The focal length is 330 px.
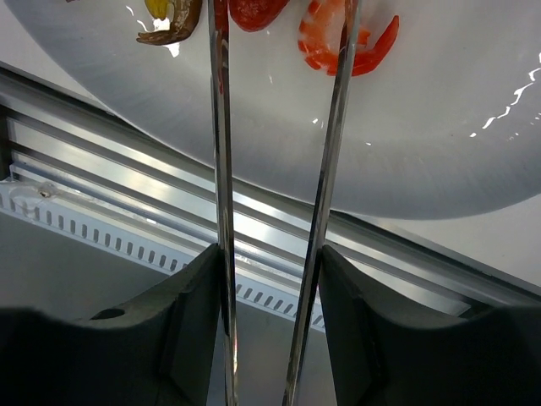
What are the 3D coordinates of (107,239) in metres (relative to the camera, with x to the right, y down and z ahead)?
(-0.154, 0.031, 0.305)

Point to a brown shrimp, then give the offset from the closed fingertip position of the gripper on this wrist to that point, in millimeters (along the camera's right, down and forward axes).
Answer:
(183, 29), offset (-46, -113, 25)

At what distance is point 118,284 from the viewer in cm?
34.4

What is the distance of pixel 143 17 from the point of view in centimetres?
17.4

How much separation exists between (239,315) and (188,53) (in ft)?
0.86

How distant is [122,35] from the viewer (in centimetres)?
17.8

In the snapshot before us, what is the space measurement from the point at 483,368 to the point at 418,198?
17.8 cm

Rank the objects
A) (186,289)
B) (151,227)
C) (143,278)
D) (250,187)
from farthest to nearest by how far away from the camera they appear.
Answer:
(143,278) → (151,227) → (250,187) → (186,289)

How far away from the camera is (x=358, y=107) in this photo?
0.19m

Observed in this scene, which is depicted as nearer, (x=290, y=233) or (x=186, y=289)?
(x=186, y=289)

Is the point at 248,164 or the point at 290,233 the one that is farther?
the point at 290,233

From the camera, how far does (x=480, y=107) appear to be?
18.3cm

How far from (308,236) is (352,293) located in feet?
0.60

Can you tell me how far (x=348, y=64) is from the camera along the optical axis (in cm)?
16.9

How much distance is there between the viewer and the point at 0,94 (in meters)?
0.23

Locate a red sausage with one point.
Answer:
[254,10]

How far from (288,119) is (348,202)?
6.3cm

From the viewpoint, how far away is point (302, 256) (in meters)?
0.29

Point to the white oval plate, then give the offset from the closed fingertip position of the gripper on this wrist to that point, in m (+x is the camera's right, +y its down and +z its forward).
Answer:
(423,152), offset (0.093, -0.052, 0.052)

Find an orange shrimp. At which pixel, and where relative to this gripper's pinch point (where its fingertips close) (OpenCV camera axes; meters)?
(367, 63), offset (0.050, -0.094, 0.021)

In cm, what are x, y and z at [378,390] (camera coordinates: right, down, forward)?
(2.2, 3.9, 6.9)
